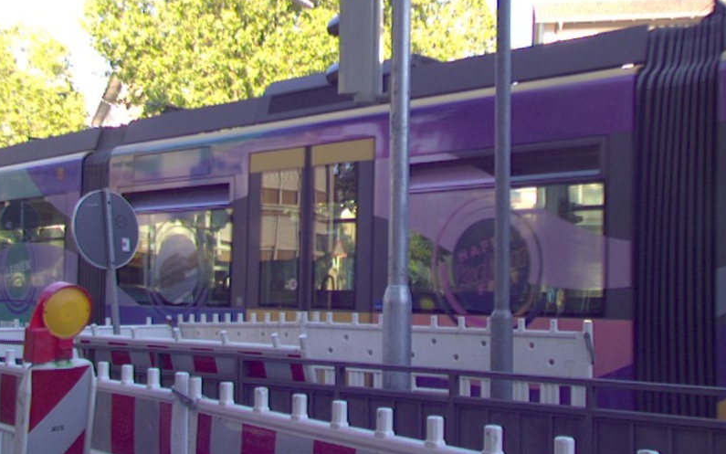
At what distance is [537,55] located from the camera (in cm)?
700

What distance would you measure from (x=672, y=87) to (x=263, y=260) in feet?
13.0

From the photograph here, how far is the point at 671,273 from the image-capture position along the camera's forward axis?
6.03 m

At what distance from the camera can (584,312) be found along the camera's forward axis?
21.1 ft

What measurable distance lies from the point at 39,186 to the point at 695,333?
316 inches

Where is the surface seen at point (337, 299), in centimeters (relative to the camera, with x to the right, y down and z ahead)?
(-22, 61, 787)

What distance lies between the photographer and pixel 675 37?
6335 millimetres

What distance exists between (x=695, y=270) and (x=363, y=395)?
2374 mm

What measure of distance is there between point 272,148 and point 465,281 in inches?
96.9

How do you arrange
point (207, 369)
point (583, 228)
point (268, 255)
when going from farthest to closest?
point (268, 255) → point (583, 228) → point (207, 369)

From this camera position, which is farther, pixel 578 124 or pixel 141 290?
pixel 141 290

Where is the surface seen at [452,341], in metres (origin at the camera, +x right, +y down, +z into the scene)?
(0.60, 0.75, 6.18)

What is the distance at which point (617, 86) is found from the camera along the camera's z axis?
6.35 m

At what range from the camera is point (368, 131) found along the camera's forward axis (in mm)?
7728

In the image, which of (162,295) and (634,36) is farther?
(162,295)

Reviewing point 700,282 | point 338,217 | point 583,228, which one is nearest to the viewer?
point 700,282

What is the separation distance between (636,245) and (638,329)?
576 mm

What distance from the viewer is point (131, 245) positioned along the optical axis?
7172 millimetres

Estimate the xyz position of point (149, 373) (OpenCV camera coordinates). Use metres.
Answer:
(-1.36, 0.90, 5.71)

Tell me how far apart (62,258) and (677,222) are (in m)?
7.29

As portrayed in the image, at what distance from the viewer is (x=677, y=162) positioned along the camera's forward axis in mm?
6059

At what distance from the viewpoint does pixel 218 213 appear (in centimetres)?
889
